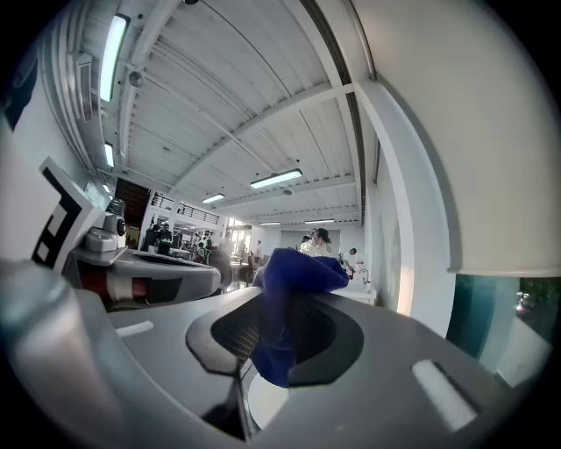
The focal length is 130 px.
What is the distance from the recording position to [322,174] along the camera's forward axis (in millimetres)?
2800

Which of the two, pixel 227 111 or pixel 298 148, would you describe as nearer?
pixel 227 111

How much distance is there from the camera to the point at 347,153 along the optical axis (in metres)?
2.04

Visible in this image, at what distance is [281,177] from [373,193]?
5.719ft

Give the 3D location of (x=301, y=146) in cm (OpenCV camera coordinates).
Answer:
(35.3, -133.6, 208.5)

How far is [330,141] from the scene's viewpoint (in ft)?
6.20

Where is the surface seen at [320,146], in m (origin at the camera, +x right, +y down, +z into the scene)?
(0.677, -1.306, 2.032)

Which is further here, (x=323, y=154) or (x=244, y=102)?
(x=323, y=154)

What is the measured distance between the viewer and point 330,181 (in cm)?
286.7

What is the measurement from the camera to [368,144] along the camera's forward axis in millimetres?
1487

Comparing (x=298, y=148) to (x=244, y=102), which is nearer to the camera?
(x=244, y=102)

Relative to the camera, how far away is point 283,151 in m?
2.27

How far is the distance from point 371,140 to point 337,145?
61.3 cm

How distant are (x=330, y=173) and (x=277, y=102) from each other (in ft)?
6.01

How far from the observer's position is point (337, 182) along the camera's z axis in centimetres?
275.7

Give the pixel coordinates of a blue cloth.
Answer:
(293,285)

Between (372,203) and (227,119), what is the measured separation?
2764 millimetres

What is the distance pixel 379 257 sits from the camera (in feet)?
5.95
